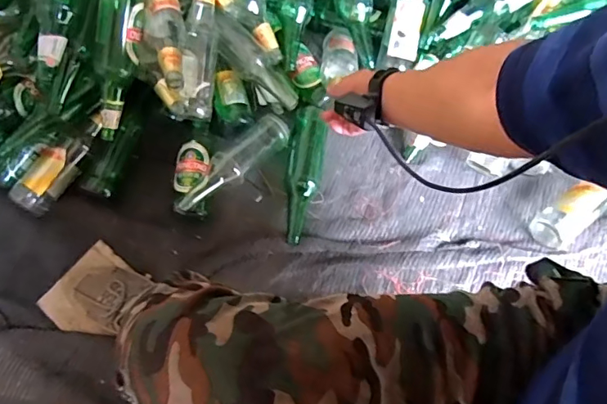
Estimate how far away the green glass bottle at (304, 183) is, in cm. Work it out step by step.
Endpoints: (313, 105), (293, 245)
True size ≈ 25.8 cm
Apparent size = √((313 − 293)² + (245 − 105)²) = 141 px
Focal length ≈ 480 px
Depth = focal length × true size ÷ apparent size = 480 × 25.8 ÷ 141 = 87.8 cm
